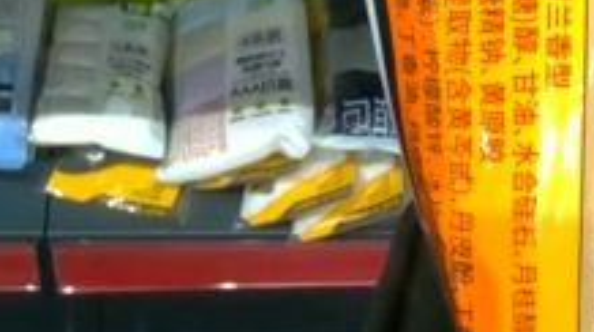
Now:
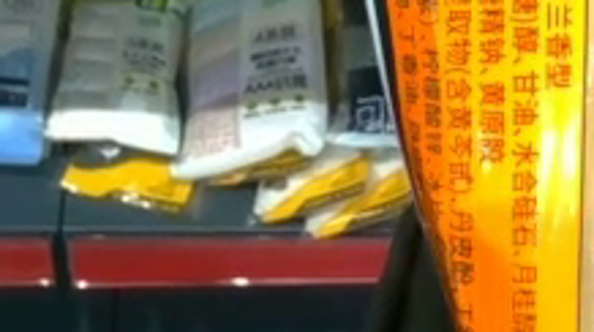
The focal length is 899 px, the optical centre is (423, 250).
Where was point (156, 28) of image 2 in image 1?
[141, 32]
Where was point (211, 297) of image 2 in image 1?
[198, 302]
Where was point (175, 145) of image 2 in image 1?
[161, 149]
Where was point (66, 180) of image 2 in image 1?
[51, 185]
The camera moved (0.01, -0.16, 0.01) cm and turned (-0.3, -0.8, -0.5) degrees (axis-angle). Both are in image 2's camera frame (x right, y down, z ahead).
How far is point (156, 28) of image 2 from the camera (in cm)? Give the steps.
Match in image 1: (141, 32)
Lens distortion: small
With the camera's turn undone = (141, 32) rotated by (0.3, 0.8, 0.5) degrees = (156, 26)
Parallax in y = 26 - 28 = -2 px, too small to triangulate
Estimated depth ~ 75.8 cm
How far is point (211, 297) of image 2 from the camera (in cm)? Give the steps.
Match in image 1: (198, 302)
Lens distortion: small
With the camera's turn undone = (198, 302) rotated by (0.3, 0.8, 0.5) degrees = (211, 295)
Parallax in y = 295 - 297 = -2 px, too small to triangulate
Estimated depth ~ 109.4 cm
